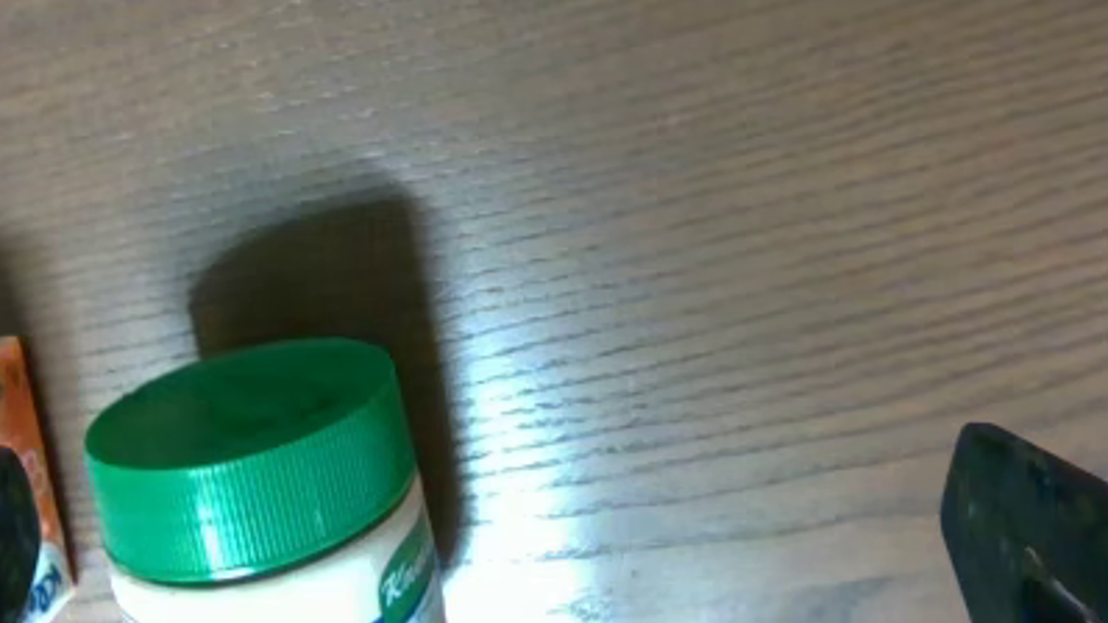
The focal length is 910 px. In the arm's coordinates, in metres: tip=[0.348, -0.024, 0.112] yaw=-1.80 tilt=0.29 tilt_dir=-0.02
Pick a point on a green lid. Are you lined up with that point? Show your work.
Green lid: at (251, 460)
Going straight down, the gripper lands at: (505, 262)
Error right in the image ≈ -0.043 m
Error up in the image ≈ -0.023 m
Image right, in the arm's axes = (cos(yaw), sin(yaw)) = (cos(-1.80), sin(-1.80)) = (-0.227, -0.974)
Image up, in the arm's axes = (-sin(yaw), cos(yaw)) = (0.974, -0.227)
Move = error right · image right + error up · image up = -0.043 · (-0.227, -0.974) + (-0.023) · (0.974, -0.227) = (-0.013, 0.047) m
Goal = tip + move = (0.348, -0.024) + (-0.013, 0.047) = (0.335, 0.023) m
Length of the move = √((-0.013)² + 0.047²) = 0.049 m
Lined up (within 0.02 m)? 0.049 ≥ 0.02, so no
